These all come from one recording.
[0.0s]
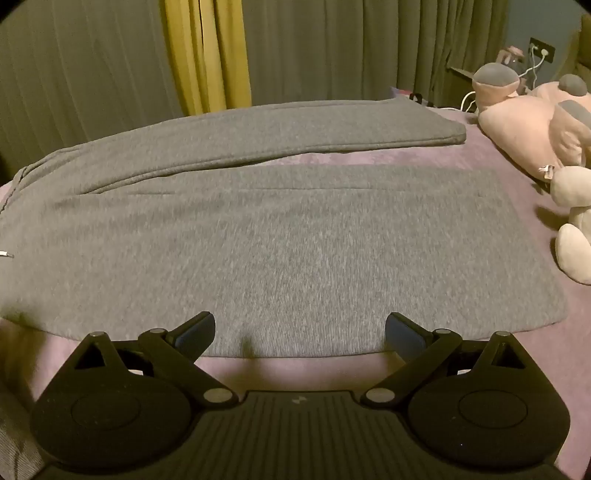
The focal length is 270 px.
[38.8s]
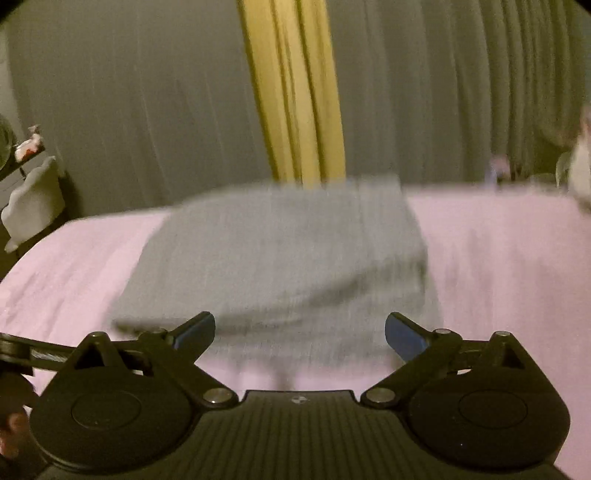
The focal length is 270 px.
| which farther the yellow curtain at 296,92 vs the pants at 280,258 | The yellow curtain |
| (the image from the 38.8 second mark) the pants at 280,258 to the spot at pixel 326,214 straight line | 8.8 centimetres |
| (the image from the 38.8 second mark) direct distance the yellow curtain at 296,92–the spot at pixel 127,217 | 87.0 centimetres |
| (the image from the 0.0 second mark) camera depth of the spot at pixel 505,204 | 32.3 centimetres |
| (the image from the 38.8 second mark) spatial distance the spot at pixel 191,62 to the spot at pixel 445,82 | 116.6 centimetres |
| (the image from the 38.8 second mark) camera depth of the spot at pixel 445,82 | 95.2 centimetres |
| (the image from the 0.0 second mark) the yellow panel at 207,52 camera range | 92.9 centimetres |
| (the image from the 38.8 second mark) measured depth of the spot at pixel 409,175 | 126.0 centimetres |
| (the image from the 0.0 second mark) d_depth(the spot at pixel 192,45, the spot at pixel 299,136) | 46.9 centimetres |
